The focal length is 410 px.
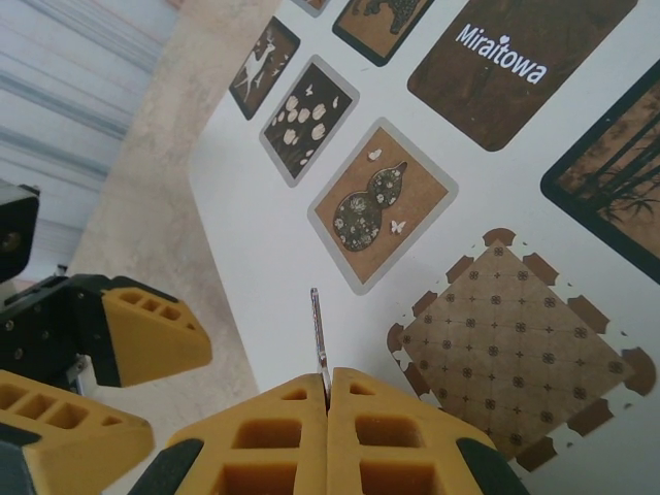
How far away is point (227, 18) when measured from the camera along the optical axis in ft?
1.46

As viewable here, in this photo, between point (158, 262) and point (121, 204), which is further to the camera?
point (121, 204)

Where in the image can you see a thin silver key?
(318, 330)

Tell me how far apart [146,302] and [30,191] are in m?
0.08

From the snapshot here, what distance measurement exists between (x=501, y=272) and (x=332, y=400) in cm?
4.2

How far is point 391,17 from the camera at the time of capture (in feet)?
0.41

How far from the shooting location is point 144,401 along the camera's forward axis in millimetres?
348

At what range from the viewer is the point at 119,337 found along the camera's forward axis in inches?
8.58

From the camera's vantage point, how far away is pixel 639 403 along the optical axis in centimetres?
6.1

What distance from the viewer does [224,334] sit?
0.29 m

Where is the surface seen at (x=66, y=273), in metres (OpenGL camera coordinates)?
(-0.407, -0.045, -0.628)

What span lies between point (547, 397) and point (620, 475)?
0.01 meters

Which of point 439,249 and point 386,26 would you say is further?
point 386,26

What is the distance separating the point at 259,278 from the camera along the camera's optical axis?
139 millimetres

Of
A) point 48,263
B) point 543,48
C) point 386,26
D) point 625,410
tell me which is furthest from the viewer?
point 48,263

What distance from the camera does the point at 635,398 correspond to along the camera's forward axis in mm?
61

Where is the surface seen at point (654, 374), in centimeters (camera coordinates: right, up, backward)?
(4.9, -2.0, -6.1)

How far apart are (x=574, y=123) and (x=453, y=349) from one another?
51 millimetres
